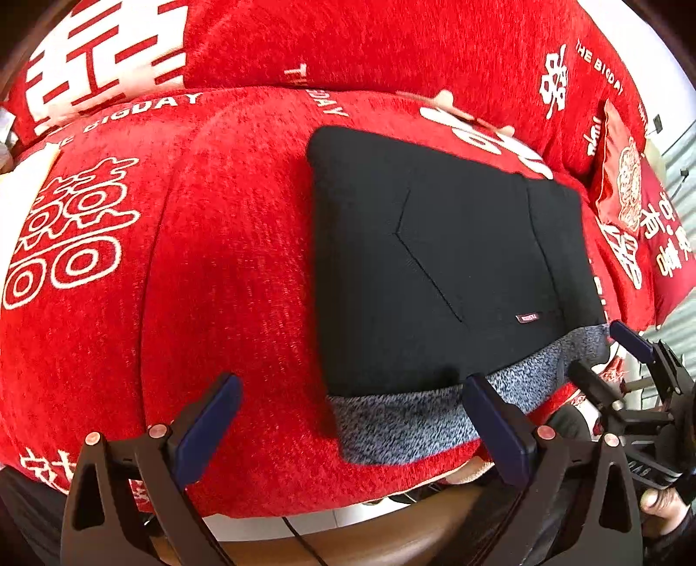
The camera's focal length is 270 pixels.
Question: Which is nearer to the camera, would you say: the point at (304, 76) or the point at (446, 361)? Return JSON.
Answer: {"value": "point at (446, 361)"}

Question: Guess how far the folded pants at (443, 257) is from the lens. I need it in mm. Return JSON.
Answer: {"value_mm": 137}

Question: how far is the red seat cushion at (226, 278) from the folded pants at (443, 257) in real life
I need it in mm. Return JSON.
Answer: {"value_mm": 139}

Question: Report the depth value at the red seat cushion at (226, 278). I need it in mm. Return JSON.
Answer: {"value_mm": 171}

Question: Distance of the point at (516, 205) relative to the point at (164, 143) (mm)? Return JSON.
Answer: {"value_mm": 378}

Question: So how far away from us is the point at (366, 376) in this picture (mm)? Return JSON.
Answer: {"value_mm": 117}

